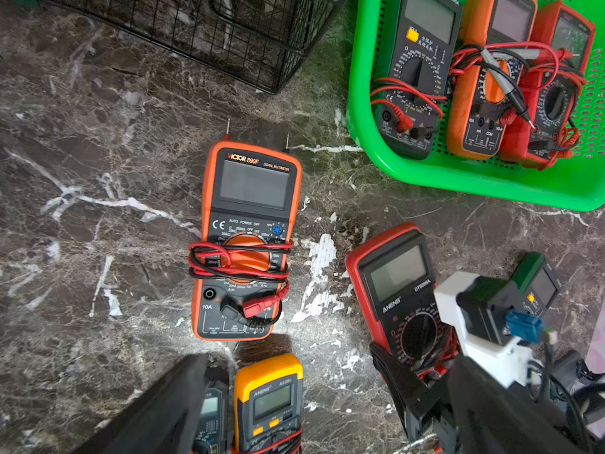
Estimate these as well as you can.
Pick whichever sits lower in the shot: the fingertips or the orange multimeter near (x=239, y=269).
The fingertips.
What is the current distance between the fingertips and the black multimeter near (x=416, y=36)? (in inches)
~11.6 in.
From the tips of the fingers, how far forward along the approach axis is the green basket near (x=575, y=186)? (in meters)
~0.249 m.
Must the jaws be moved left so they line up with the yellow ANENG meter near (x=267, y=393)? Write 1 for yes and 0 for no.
1
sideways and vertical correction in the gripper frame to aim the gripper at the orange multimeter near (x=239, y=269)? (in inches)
Left: 2.9 in; down: 1.7 in.
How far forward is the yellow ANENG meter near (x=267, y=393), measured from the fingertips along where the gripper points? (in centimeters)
~9.7 cm.
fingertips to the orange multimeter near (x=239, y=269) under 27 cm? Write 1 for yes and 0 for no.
1
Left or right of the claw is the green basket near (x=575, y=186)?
Right.
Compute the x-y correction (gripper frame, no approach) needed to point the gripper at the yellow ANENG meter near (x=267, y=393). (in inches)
Left: 2.4 in; down: 6.7 in.
